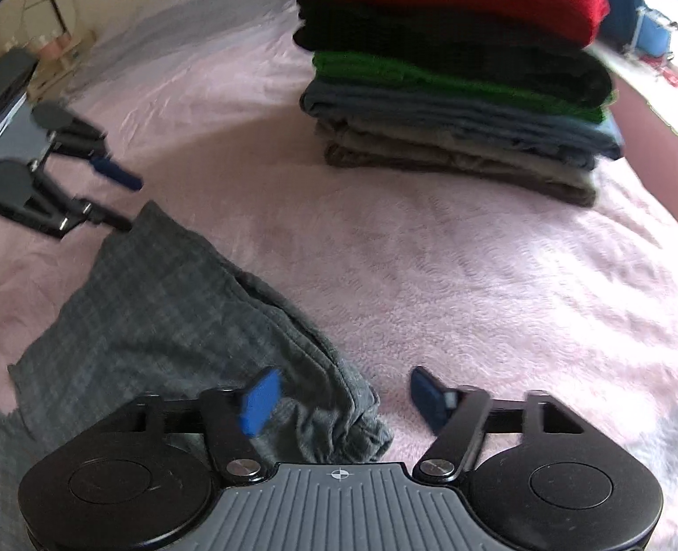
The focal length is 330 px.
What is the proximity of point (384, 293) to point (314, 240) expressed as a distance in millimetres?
85

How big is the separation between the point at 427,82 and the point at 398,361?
0.749ft

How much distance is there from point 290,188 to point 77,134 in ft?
0.775

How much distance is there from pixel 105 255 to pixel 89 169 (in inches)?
10.82

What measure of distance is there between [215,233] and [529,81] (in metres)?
0.329

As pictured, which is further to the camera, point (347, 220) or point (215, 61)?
point (215, 61)

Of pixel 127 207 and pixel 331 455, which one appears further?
pixel 127 207

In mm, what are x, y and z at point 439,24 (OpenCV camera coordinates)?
(75, -192, 191)

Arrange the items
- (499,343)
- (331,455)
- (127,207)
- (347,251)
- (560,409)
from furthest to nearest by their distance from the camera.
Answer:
(127,207) > (347,251) > (499,343) > (331,455) > (560,409)

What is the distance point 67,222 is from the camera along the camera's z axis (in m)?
0.199

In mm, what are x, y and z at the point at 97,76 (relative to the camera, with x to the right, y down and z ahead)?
(-869, -738, 800)

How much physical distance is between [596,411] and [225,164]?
0.456 metres

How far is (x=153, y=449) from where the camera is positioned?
56 mm

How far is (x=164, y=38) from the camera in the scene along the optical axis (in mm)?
787

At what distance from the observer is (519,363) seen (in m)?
0.202

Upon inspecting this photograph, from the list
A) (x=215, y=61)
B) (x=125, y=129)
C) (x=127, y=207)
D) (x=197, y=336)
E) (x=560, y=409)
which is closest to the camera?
(x=560, y=409)

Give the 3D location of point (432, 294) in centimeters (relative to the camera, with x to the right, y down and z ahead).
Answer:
(7.1, 1.4, 24.6)

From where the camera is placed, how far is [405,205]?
303 mm

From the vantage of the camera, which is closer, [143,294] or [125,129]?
[143,294]

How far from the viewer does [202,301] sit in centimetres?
26.9

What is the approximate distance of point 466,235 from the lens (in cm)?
27.3

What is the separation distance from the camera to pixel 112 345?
0.825 ft

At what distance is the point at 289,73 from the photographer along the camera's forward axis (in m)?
0.507
